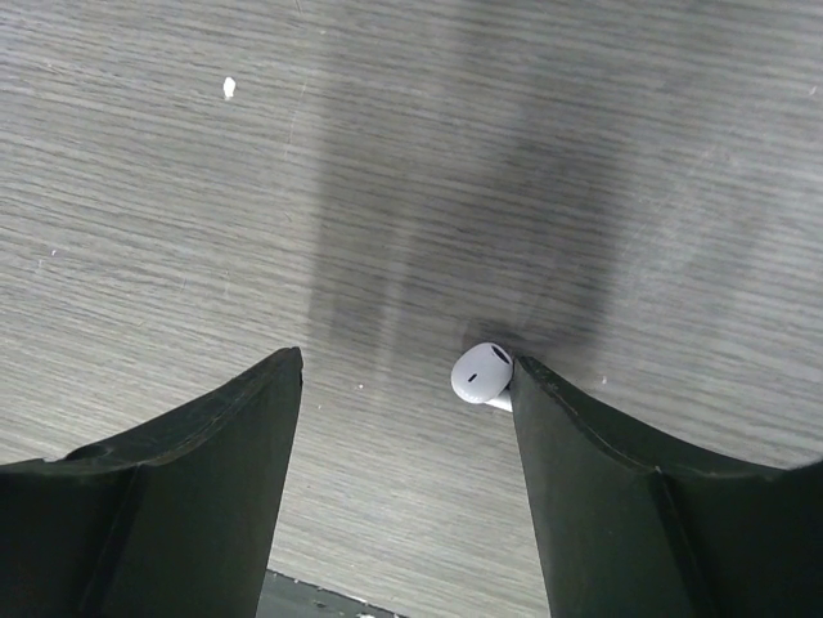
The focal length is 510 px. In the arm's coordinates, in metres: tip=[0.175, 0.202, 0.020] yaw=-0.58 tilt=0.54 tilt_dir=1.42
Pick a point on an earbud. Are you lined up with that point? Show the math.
Earbud: pixel (481, 374)
Spot straight below the gripper: (410, 357)
Error right in the image ≈ 0.023 m
Error up in the image ≈ 0.003 m
Image right, in the arm's axes = (cos(yaw), sin(yaw)) = (cos(-0.58), sin(-0.58)) = (0.836, -0.548)
Image up, in the arm's axes = (-sin(yaw), cos(yaw)) = (0.548, 0.836)
Move = error right * image right + error up * image up = 0.023 * (0.836, -0.548) + 0.003 * (0.548, 0.836) = (0.021, -0.010) m
Target = tip + move = (0.175, 0.202) + (0.021, -0.010) = (0.196, 0.192) m
Distance to move = sqrt(0.021^2 + (-0.010)^2) = 0.023 m
Lined up (within 0.02 m)? 0.023 >= 0.02, so no
